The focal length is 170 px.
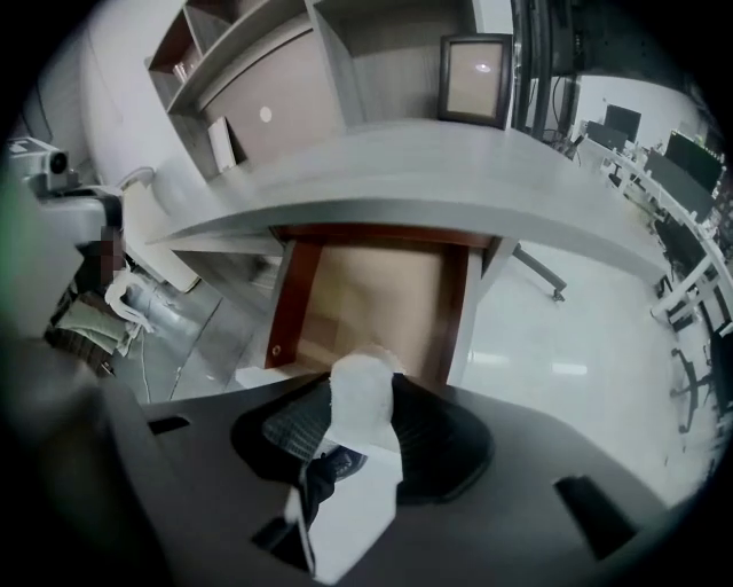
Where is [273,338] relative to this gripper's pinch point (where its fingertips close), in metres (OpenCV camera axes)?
(-0.134, 0.018, 0.126)

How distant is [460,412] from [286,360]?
0.892ft

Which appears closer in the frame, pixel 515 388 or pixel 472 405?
pixel 472 405

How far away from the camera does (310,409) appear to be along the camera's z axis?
7.2 cm

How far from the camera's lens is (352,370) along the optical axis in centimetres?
9.4

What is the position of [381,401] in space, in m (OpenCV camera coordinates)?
(0.008, 0.063, 0.088)

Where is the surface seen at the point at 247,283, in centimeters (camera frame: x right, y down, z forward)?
(-57.1, -3.4, 72.1)

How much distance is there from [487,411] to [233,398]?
0.306ft

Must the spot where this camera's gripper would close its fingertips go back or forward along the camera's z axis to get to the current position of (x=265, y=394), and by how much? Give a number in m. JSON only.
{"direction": "back", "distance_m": 0.049}

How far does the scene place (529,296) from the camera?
593 mm

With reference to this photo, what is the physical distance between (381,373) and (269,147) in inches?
28.87

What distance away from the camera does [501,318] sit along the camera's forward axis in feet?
1.92

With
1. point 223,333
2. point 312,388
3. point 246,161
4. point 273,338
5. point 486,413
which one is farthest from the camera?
point 223,333

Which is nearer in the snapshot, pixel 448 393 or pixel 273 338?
pixel 448 393

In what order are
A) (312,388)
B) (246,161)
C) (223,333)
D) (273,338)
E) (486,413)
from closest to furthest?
1. (486,413)
2. (312,388)
3. (273,338)
4. (246,161)
5. (223,333)

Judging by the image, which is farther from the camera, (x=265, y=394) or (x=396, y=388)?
(x=396, y=388)

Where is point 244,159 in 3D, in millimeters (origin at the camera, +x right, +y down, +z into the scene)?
(-489, -516, 495)

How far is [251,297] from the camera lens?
2.457ft

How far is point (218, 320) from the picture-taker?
66.5cm

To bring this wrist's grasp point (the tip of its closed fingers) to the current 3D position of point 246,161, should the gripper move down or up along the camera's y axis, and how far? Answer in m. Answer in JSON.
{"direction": "up", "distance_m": 0.549}

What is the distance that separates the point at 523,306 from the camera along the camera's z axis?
581 mm

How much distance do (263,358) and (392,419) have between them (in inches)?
8.45

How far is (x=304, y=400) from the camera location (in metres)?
0.07

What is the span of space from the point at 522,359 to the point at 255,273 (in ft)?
3.97

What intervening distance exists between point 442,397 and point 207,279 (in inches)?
32.56

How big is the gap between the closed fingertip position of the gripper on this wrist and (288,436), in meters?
0.06

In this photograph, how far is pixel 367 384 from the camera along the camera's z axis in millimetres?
90
